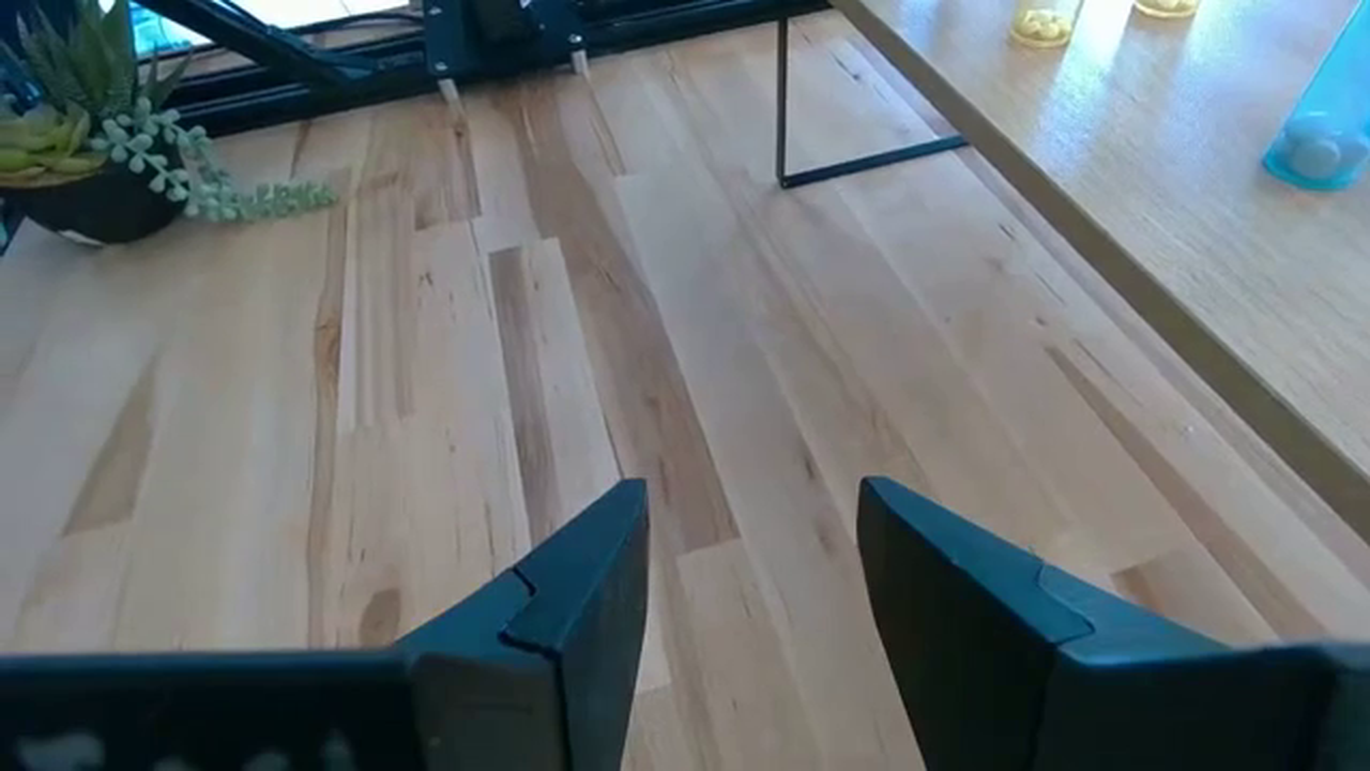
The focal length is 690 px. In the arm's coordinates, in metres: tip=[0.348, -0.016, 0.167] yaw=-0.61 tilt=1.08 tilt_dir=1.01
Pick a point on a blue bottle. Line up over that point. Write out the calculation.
Blue bottle: at (1319, 150)
Spot straight below the gripper: (772, 770)
Gap right in the image ≈ 0.157 m
Gap up in the image ≈ 0.114 m
Image right, in the arm's axes = (cos(yaw), sin(yaw)) = (cos(-0.61), sin(-0.61)) = (0.820, -0.573)
Image up, in the arm's axes = (-sin(yaw), cos(yaw)) = (0.573, 0.820)
Move = gap right × image right + gap up × image up = 0.157 × (0.820, -0.573) + 0.114 × (0.573, 0.820) = (0.194, 0.004) m
Goal = tip + move = (0.348, -0.016) + (0.194, 0.004) = (0.542, -0.012) m
Distance to move = √(0.194² + 0.004²) = 0.194 m
Already lined up (within 0.02 m)? 0.194 ≥ 0.02, so no
